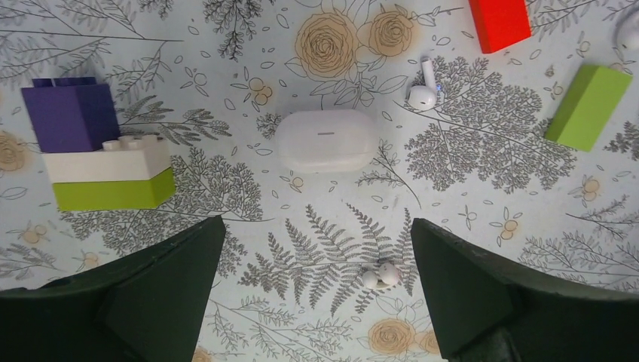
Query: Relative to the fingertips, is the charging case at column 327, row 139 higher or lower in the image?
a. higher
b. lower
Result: a.
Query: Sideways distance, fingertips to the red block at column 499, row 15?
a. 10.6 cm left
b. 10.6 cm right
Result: b.
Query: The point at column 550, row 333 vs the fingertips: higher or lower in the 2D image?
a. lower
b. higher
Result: a.
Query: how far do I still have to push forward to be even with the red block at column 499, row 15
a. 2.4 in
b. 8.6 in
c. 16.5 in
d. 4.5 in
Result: d.
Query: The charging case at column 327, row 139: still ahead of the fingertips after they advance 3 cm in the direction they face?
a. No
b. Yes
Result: b.
